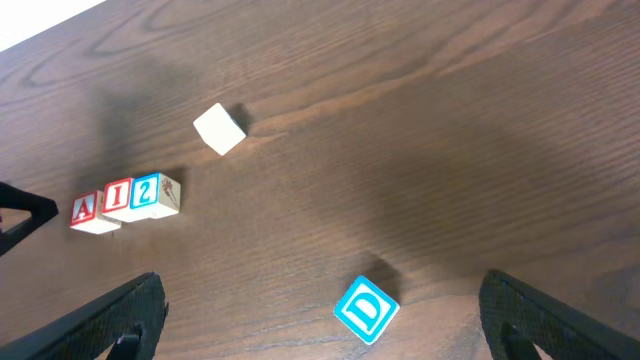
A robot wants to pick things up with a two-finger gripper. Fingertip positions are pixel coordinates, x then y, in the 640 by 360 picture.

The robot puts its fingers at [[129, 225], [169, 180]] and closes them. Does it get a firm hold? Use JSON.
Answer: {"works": false, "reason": "finger_hits_object"}

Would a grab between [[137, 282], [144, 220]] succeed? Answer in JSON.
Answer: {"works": false, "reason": "finger_hits_object"}

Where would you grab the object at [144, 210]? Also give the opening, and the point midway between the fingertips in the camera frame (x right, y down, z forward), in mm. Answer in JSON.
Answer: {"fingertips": [[141, 171], [158, 237]], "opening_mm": 77, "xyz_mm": [-158, 22, 305]}

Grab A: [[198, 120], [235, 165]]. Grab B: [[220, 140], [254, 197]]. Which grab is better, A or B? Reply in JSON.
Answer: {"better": "A", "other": "finger_hits_object"}

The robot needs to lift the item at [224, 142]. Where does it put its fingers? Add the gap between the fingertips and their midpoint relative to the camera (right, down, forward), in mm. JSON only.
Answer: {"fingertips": [[203, 151], [247, 116]], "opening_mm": 54, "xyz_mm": [-87, -43, 310]}

